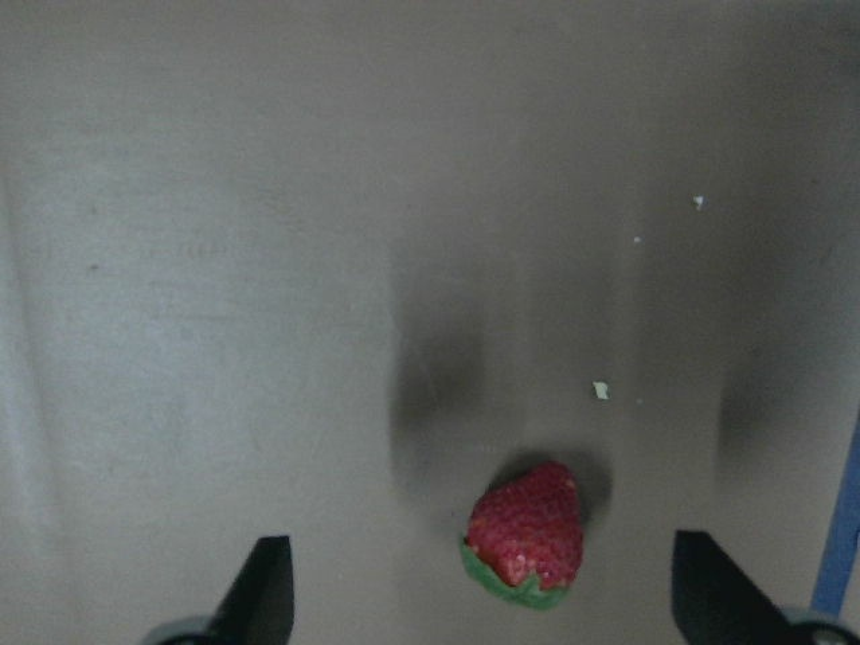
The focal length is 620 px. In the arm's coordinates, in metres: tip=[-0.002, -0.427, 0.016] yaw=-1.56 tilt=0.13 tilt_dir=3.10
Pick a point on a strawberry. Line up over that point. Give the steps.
Strawberry: at (520, 550)
Going straight down, the gripper lands at: (479, 549)
Gap right in the picture ≈ 0.010 m
Gap up in the picture ≈ 0.002 m
Picture right, in the arm's axes = (cos(yaw), sin(yaw)) = (cos(-1.56), sin(-1.56)) = (0.011, -1.000)
Picture up, in the arm's axes = (-sin(yaw), cos(yaw)) = (1.000, 0.011)
Move = gap right * picture right + gap up * picture up = 0.010 * (0.011, -1.000) + 0.002 * (1.000, 0.011) = (0.002, -0.010) m
Target = tip + move = (-0.002, -0.427) + (0.002, -0.010) = (0.000, -0.437) m
Length of the move = sqrt(0.002^2 + (-0.010)^2) = 0.010 m
Lined up before the move (within 0.02 m)? 0.010 < 0.02, so yes
